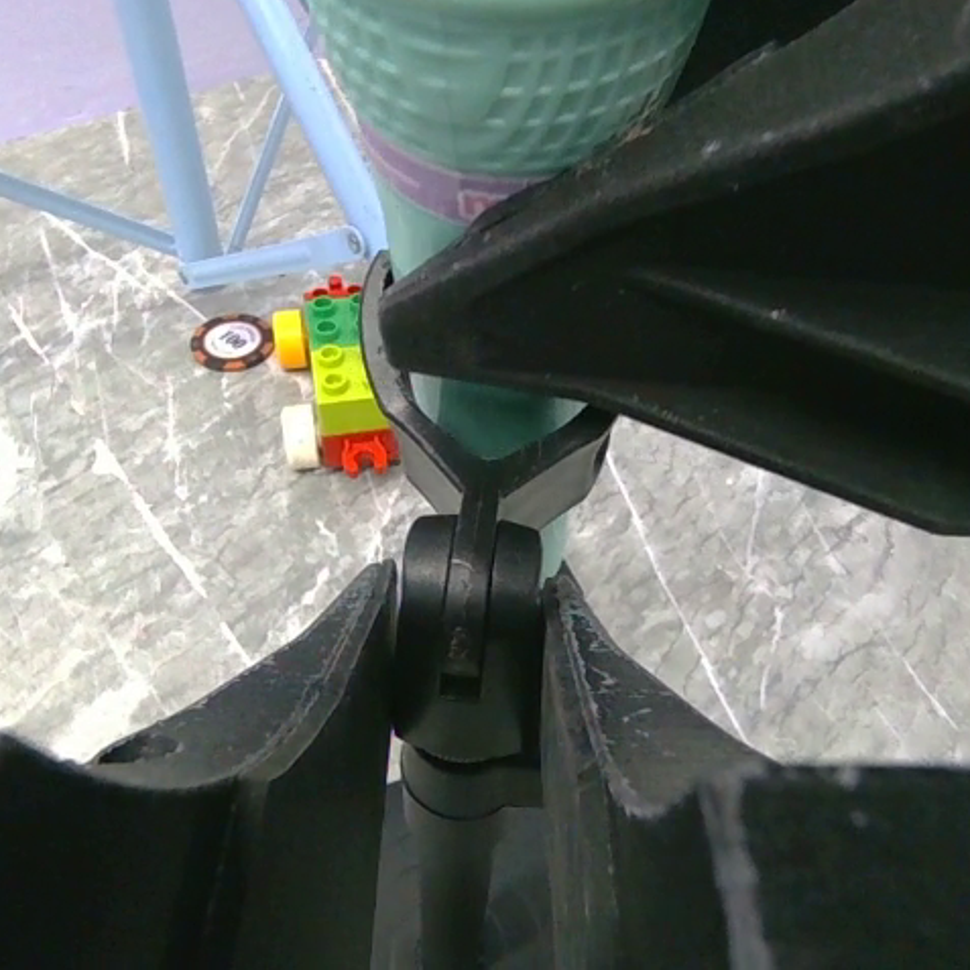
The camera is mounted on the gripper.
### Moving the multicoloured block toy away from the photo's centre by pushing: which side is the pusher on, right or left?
right

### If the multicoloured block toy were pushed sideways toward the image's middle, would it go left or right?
right

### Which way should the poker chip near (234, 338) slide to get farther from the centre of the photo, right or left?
left

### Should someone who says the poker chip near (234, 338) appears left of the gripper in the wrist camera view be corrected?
no

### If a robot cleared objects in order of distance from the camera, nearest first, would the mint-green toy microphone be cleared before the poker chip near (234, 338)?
yes

